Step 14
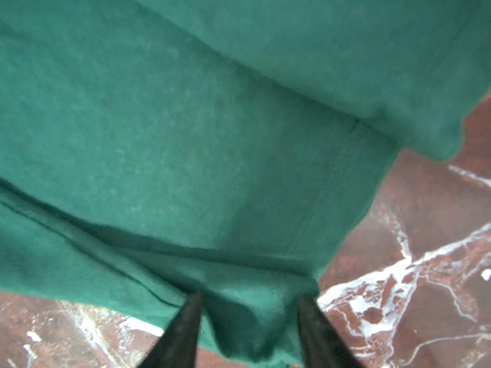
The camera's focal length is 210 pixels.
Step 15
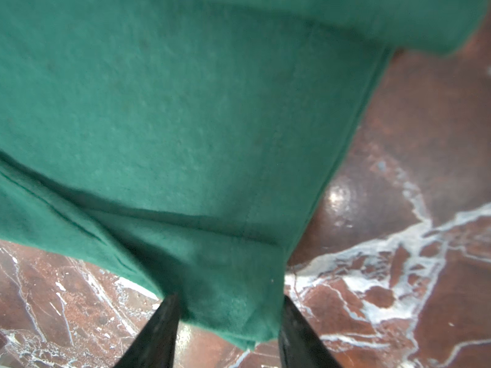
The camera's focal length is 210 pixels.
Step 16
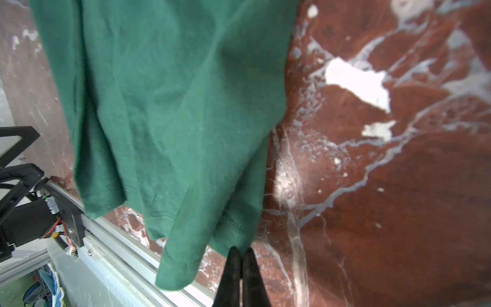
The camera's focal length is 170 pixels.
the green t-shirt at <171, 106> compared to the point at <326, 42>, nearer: The point at <326, 42>
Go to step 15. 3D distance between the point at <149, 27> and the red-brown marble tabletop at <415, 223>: 0.120 m
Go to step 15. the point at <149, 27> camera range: 0.067 m
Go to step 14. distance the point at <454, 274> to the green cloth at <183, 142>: 0.162 m
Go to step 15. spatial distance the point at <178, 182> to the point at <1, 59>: 0.083 m
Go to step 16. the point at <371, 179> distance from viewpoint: 0.075 m
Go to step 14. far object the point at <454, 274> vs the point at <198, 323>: The point at <454, 274>
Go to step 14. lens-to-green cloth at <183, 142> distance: 0.086 m
